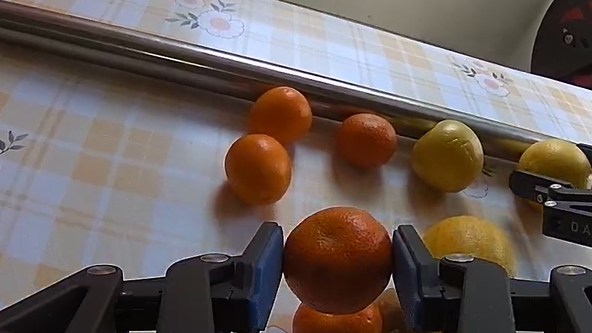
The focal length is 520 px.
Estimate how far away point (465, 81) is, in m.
0.480
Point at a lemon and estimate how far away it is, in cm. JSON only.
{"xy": [448, 156], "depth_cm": 31.9}
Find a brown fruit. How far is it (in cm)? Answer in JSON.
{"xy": [338, 258], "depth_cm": 13.5}
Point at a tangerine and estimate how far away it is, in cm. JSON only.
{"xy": [281, 112], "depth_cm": 30.1}
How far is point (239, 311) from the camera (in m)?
0.097
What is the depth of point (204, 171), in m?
0.281
